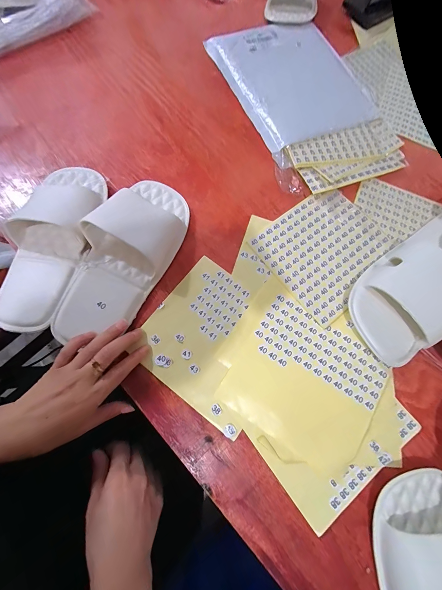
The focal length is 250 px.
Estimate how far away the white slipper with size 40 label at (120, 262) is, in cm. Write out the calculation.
Edges: (165, 184), (60, 343)
Actual size: about 23.4 cm
Size in the image = sqrt((165 - 60)^2 + (343 - 184)^2) = 191 px
Depth = focal length * actual size / size in the image = 250 * 23.4 / 191 = 30.6 cm
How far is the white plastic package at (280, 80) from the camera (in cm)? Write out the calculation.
Edges: (204, 42), (377, 116)
Actual size: about 32.5 cm
Size in the image = sqrt((377 - 204)^2 + (116 - 42)^2) = 188 px
Depth = focal length * actual size / size in the image = 250 * 32.5 / 188 = 43.2 cm
